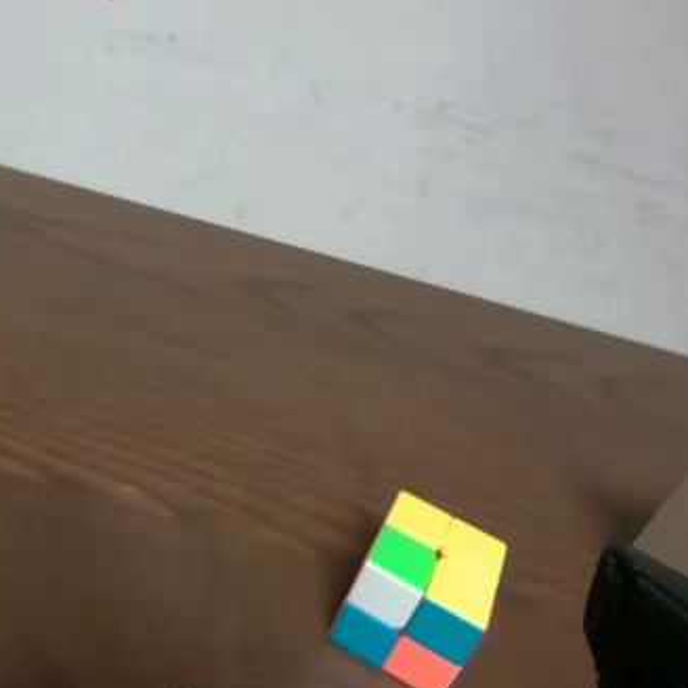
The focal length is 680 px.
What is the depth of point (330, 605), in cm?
30.1
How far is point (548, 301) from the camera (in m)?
0.62
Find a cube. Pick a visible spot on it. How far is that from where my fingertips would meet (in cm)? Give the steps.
Where the fingertips would meet: pixel (245, 582), depth ~ 9.5 cm
Cube: pixel (412, 619), depth ~ 26.0 cm
Forward = object depth - fingertip depth = 26.0 - 9.5 = 16.5 cm
Right of the fingertips ~ 6.2 cm
Down from the fingertips ~ 7.3 cm
Total distance = sqrt(forward**2 + right**2 + down**2) = sqrt(16.5**2 + 6.2**2 + 7.3**2) = 19.1 cm
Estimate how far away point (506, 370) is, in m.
0.53
